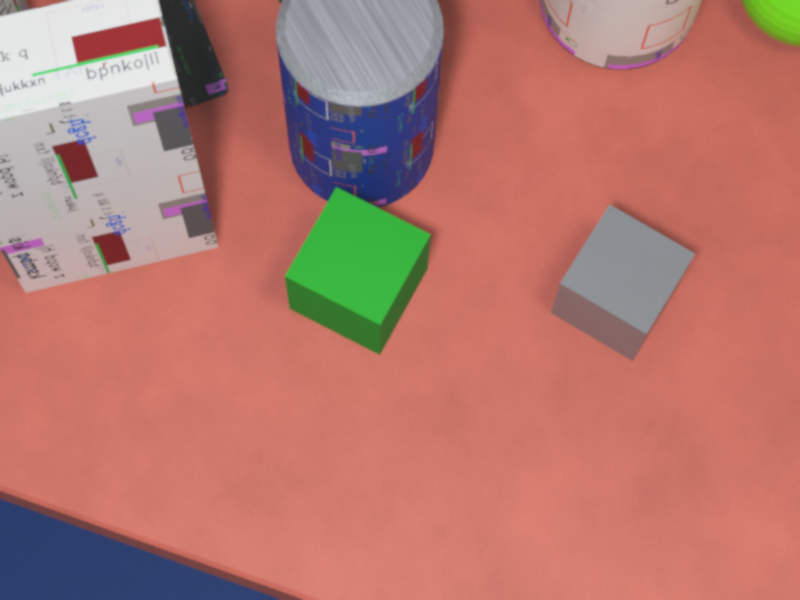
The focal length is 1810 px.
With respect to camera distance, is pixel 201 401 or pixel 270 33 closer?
pixel 201 401

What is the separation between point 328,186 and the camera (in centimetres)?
79.3

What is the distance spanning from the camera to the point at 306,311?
79.1 centimetres

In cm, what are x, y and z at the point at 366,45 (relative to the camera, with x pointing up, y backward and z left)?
(9.9, -70.7, 1.3)

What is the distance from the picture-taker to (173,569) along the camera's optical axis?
164.0 cm

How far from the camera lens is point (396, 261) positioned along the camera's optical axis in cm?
76.1

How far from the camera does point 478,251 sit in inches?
31.92

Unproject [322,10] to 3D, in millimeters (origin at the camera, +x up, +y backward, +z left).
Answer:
(114, -711, 30)

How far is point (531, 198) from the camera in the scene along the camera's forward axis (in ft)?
2.686

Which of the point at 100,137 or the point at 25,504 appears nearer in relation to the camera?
the point at 100,137

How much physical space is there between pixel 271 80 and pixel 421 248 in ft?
0.418

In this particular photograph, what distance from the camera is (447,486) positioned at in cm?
77.8

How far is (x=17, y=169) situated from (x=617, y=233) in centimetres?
25.4

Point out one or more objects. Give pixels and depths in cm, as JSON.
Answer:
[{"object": "can", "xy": [360, 93], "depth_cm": 70.1}]

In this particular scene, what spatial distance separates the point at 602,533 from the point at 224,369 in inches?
7.02

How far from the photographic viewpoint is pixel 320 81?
2.303 feet

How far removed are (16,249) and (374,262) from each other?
5.85 inches

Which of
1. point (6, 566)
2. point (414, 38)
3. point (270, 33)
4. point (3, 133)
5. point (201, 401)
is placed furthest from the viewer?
point (6, 566)
